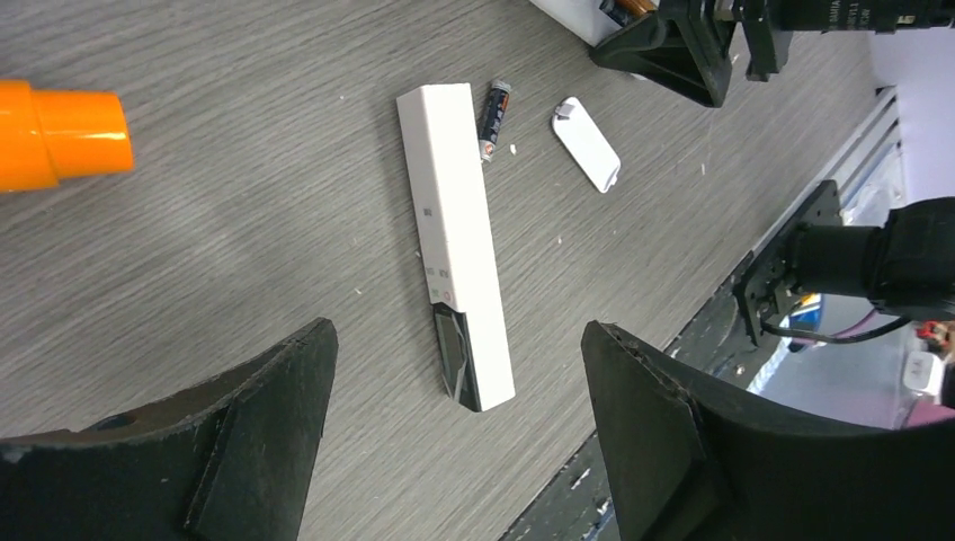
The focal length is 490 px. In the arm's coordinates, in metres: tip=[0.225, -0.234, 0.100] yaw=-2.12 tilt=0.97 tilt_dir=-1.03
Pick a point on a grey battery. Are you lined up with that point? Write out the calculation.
Grey battery: pixel (499, 96)
Spot straight below the gripper: (359, 302)
Offset right in the picture ≈ 0.071 m
Offset up in the picture ≈ 0.102 m
Picture right, in the arm's axes = (cos(yaw), sin(yaw)) = (cos(-2.12), sin(-2.12)) = (-0.522, -0.853)
Picture up, in the arm's axes = (-sin(yaw), cos(yaw)) = (0.853, -0.522)
Move = offset right × picture right + offset up × picture up = 0.071 × (-0.522, -0.853) + 0.102 × (0.853, -0.522) = (0.050, -0.114) m
Goal = tip + move = (0.225, -0.234) + (0.050, -0.114) = (0.275, -0.348) m
Length of the move = √(0.050² + (-0.114)²) = 0.124 m
Lined up (within 0.02 m)? 0.124 ≥ 0.02, so no
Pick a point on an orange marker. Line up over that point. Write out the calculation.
Orange marker: pixel (64, 132)
Spot straight below the gripper: (359, 302)
Offset right in the picture ≈ -0.100 m
Offset up in the picture ≈ 0.060 m
Picture right, in the arm's axes = (cos(yaw), sin(yaw)) = (cos(-2.12), sin(-2.12)) = (-0.522, -0.853)
Picture up, in the arm's axes = (-sin(yaw), cos(yaw)) = (0.853, -0.522)
Move = offset right × picture right + offset up × picture up = -0.100 × (-0.522, -0.853) + 0.060 × (0.853, -0.522) = (0.103, 0.054) m
Goal = tip + move = (0.225, -0.234) + (0.103, 0.054) = (0.328, -0.180) m
Length of the move = √(0.103² + 0.054²) = 0.116 m
Lined up before the move (within 0.02 m)? 0.116 ≥ 0.02, so no
